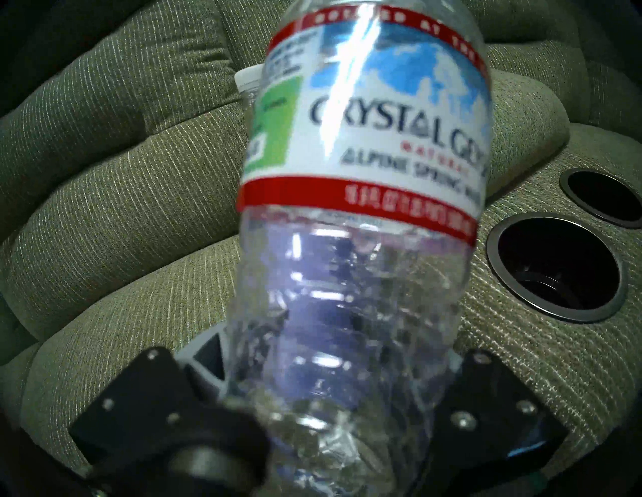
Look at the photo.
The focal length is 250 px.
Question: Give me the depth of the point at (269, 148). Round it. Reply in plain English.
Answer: The camera is 7 centimeters from the point at (269, 148).

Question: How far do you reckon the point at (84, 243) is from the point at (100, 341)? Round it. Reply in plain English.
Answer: About 16 centimeters, straight-line.

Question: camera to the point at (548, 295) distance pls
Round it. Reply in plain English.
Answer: Around 16 centimeters.

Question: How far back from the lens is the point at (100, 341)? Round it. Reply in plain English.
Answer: Somewhere near 25 centimeters.

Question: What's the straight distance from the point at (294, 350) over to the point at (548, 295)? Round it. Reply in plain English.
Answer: Just about 21 centimeters.

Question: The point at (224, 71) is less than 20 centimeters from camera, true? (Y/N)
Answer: N

